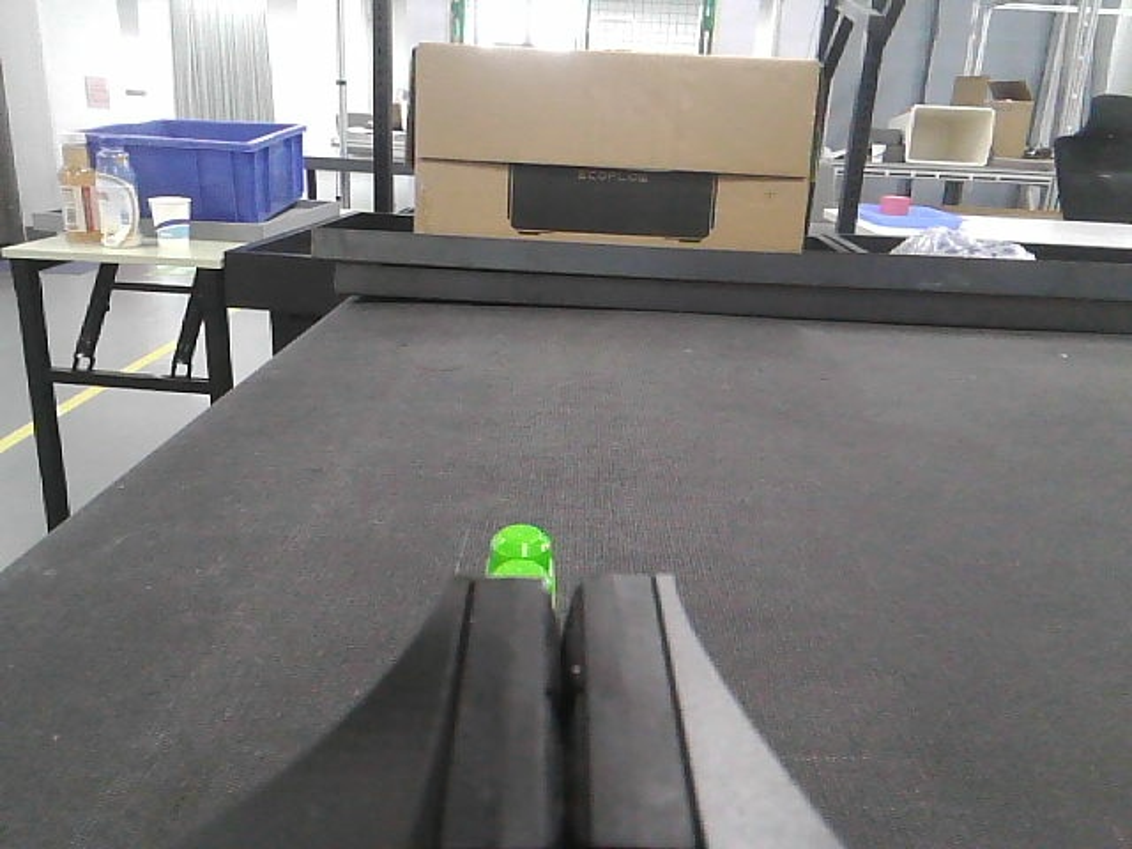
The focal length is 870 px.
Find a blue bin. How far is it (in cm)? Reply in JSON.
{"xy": [237, 168], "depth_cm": 143.3}
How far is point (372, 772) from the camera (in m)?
0.075
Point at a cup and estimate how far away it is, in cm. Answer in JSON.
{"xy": [170, 211], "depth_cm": 137.8}
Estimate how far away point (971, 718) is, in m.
0.354
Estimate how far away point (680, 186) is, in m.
0.990
